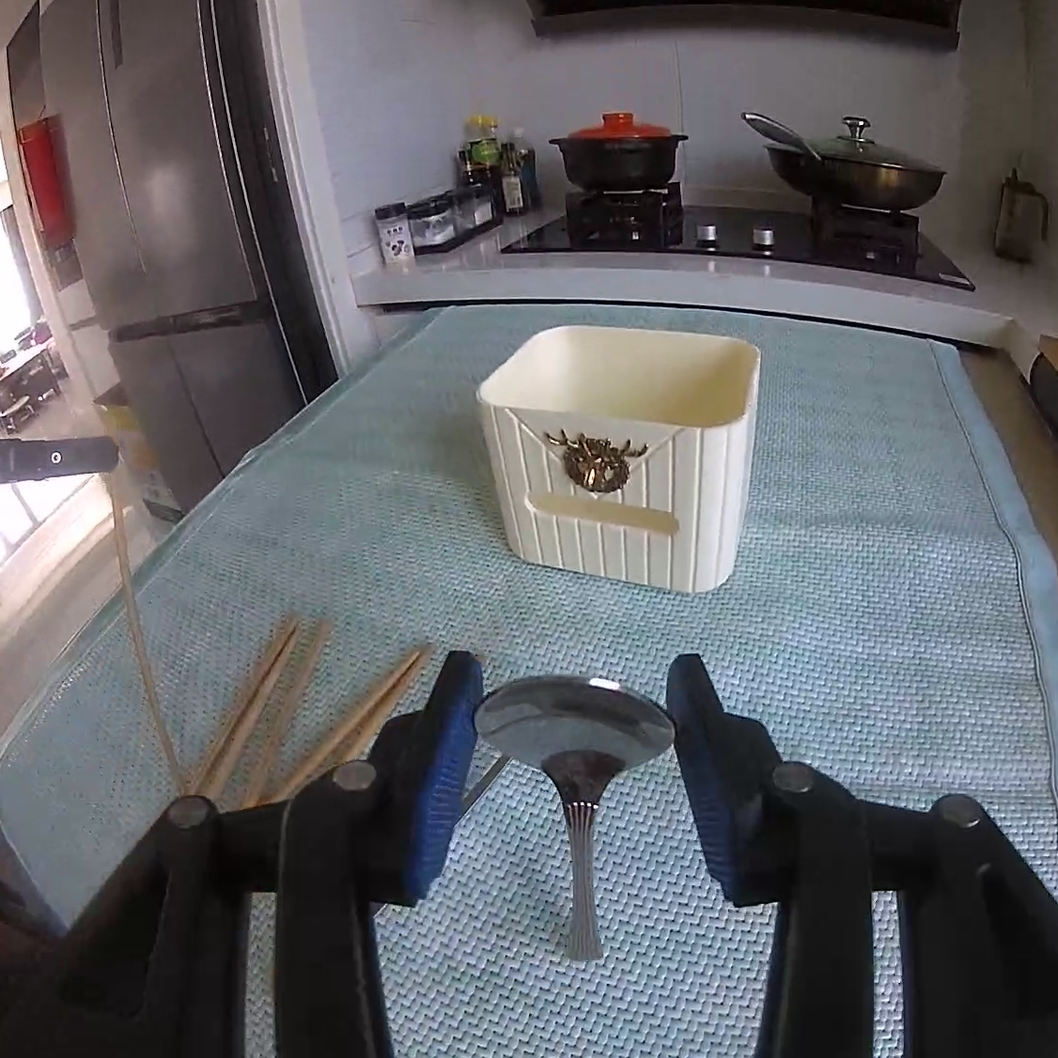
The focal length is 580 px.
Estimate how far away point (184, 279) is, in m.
0.956
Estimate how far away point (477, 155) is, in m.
1.083
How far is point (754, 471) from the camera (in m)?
0.466
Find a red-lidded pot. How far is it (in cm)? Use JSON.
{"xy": [625, 153], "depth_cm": 84.9}
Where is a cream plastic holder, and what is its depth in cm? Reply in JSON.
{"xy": [619, 437], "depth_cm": 30.9}
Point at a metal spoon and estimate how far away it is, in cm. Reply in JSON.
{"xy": [578, 730], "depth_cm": 11.3}
